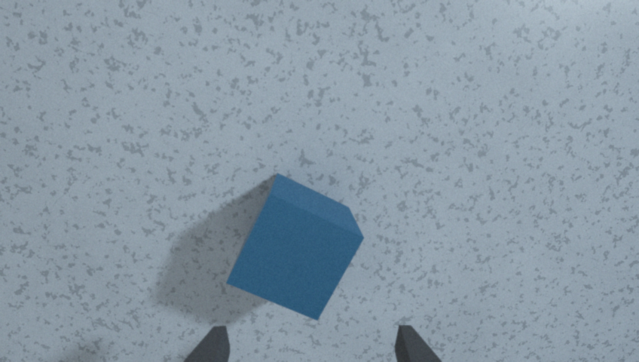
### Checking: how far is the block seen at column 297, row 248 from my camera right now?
Approx. 13.9cm

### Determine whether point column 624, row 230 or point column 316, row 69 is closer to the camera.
Point column 316, row 69

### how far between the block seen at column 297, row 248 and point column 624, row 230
Approx. 21.0cm

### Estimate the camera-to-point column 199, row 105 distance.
Approx. 16.8cm

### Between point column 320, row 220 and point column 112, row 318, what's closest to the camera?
Point column 320, row 220

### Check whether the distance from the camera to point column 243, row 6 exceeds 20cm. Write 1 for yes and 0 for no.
0

